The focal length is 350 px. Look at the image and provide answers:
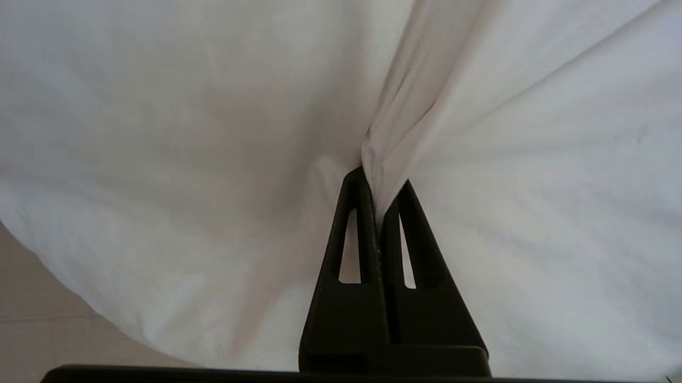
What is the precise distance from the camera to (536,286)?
174 mm

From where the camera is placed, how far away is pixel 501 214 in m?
0.161

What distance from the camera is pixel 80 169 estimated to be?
0.146 m

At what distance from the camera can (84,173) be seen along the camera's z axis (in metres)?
0.148

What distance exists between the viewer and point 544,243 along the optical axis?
0.552ft

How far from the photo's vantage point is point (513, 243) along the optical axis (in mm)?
167

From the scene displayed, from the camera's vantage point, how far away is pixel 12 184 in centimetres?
14.9
